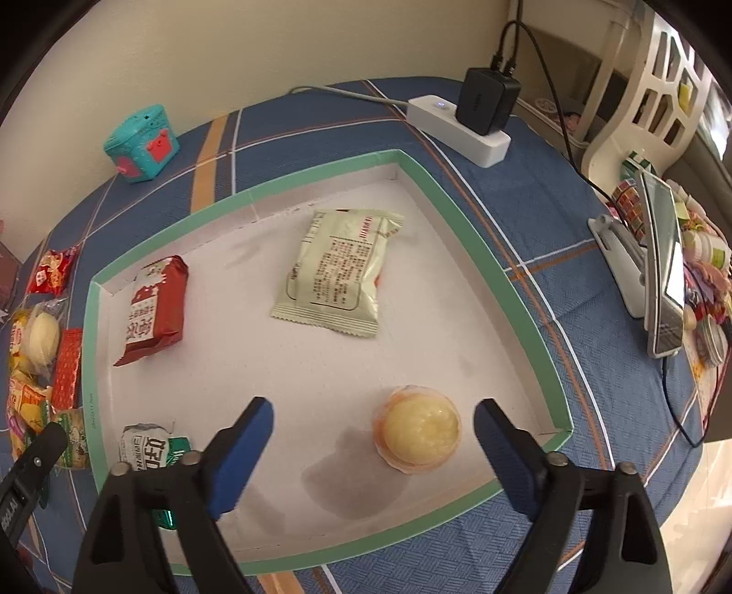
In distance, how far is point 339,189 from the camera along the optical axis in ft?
0.681

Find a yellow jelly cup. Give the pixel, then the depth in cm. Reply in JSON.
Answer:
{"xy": [419, 427], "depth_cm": 11.1}

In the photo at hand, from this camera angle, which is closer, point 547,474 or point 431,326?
point 547,474

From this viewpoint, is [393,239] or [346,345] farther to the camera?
[393,239]

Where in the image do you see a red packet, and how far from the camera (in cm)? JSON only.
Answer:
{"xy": [156, 309], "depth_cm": 14.4}

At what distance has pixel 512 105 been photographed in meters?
0.183

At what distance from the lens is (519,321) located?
14.6cm

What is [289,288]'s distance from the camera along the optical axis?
167mm

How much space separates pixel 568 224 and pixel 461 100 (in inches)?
6.15

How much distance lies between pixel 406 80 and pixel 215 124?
0.306 metres

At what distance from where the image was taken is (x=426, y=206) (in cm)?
19.5

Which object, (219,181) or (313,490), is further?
(219,181)

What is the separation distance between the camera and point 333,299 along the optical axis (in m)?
0.159

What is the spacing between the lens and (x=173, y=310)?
0.153 metres

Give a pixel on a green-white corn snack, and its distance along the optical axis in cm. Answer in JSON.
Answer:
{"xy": [147, 446], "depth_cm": 11.0}

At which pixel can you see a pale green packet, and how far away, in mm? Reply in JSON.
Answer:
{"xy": [339, 274], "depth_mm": 158}

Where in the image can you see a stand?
[619, 259]

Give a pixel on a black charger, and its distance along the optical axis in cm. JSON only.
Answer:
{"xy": [476, 124], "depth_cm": 20.6}

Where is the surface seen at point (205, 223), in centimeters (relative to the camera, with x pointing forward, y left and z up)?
(18.1, 12.7, 7.6)

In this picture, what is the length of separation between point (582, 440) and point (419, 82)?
0.516 metres

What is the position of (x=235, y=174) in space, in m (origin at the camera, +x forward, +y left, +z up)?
(0.224, 0.131, 0.144)

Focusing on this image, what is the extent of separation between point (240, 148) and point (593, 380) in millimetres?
392

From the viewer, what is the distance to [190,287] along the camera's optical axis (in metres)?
0.179
